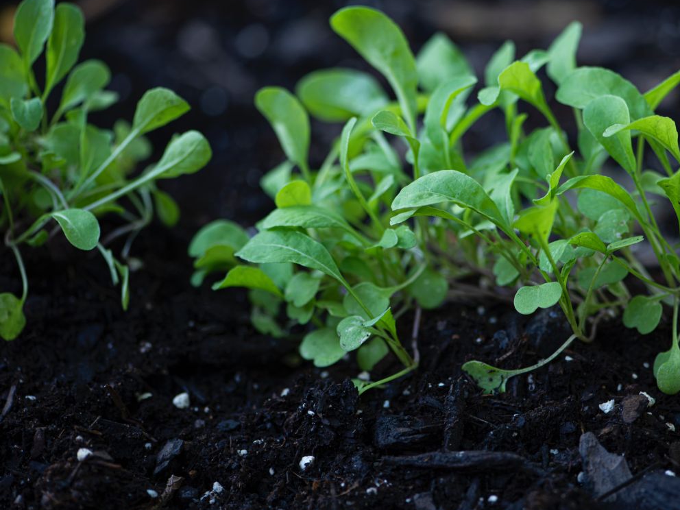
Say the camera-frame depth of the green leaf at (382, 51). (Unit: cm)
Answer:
Around 28.4 centimetres.
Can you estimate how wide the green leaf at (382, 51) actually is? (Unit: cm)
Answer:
Around 1.1 centimetres, I'd say.
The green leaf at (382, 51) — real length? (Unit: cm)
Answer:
3.0 centimetres or so.
